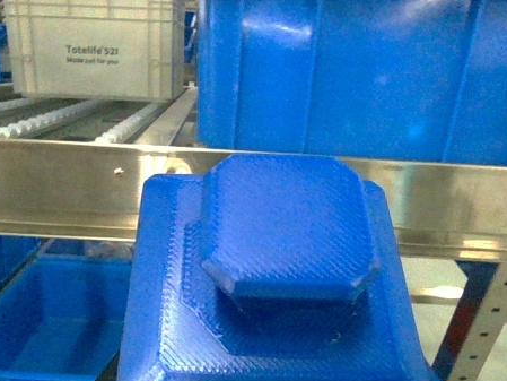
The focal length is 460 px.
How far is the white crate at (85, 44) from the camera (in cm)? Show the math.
True span ≈ 37.6 cm
Edge pixels: (10, 42), (182, 48)
Apparent span = √((182 - 10)² + (48 - 42)²) = 172 px
Distance = focal length × true span / apparent span = 460 × 37.6 / 172 = 100.6 cm
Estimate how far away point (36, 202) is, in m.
0.464
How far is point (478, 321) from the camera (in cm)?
72.3
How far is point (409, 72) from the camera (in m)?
0.414
